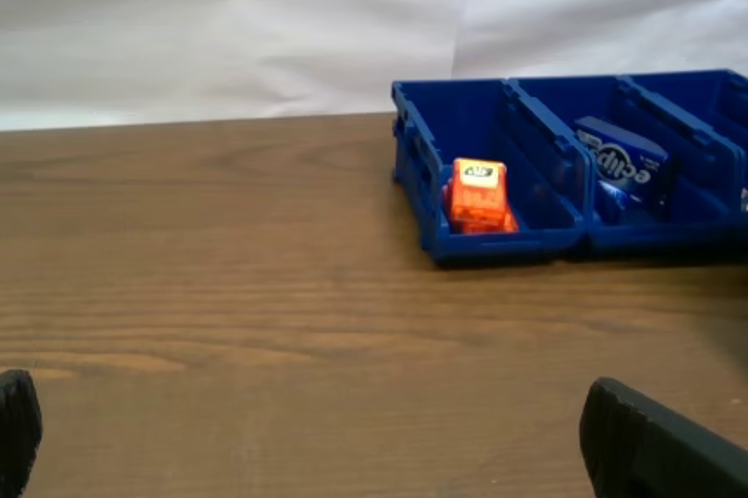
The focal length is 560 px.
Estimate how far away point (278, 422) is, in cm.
28.9
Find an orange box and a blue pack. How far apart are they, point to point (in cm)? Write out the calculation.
Orange box: at (478, 184), depth ≈ 39.2 cm
Blue pack: at (632, 158), depth ≈ 41.7 cm
Difference across the image ≈ 12.6 cm
Depth difference = 41.7 - 39.2 = 2.5 cm
Total distance = √(difference across the image² + depth difference²) = √(12.6² + 2.5²) = 12.8 cm
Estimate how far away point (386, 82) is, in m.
0.601
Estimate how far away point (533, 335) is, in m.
0.336
